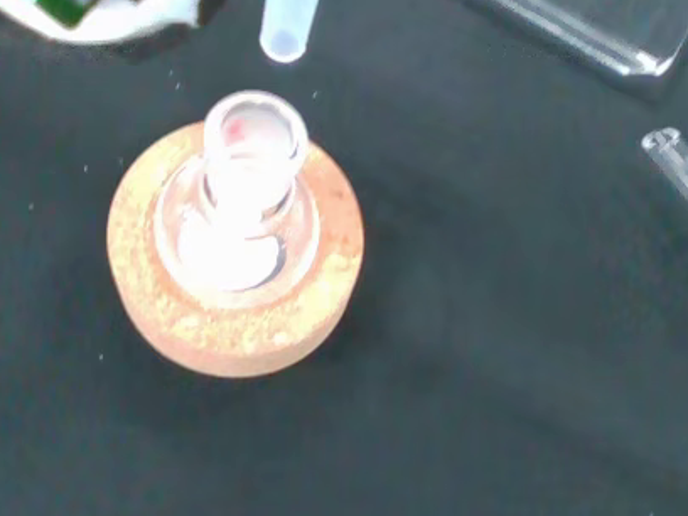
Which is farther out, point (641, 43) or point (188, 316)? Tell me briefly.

Of the two, point (641, 43) and point (188, 316), the farther is point (641, 43).

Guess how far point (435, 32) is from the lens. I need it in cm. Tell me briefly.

Relative to the camera, point (435, 32) sits at a depth of 39.0 centimeters.

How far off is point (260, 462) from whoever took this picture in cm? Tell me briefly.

Measured from the camera, point (260, 462) is 32.7 centimeters away.

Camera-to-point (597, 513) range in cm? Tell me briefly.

Along the camera's viewing axis, point (597, 513) is 33.6 centimeters out.

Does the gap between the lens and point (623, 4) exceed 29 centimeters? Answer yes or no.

yes

